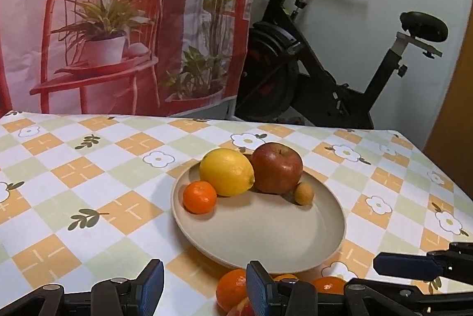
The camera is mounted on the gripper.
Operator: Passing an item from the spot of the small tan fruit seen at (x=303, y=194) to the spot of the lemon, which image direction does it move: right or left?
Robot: left
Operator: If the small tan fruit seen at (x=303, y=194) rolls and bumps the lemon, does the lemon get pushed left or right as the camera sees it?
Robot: left
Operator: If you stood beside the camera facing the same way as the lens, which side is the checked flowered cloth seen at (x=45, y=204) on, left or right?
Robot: left
